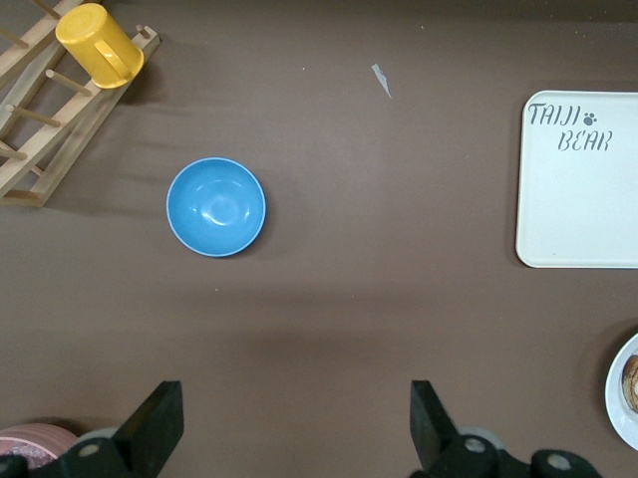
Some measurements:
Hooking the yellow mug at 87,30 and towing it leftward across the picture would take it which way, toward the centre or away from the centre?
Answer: away from the centre
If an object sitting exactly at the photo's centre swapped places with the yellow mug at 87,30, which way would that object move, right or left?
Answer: left
